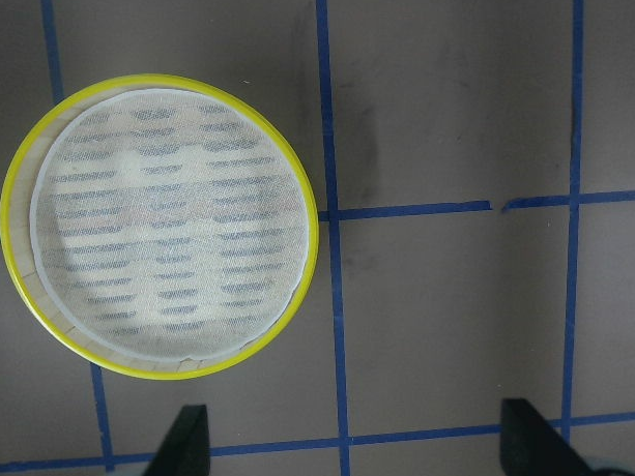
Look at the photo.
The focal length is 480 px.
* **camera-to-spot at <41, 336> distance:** 47.3 cm
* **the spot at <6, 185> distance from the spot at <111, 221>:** 7.4 cm
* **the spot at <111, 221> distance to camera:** 37.8 cm
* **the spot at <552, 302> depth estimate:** 48.7 cm
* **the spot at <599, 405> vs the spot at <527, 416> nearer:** the spot at <527, 416>
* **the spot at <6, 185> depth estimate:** 34.0 cm
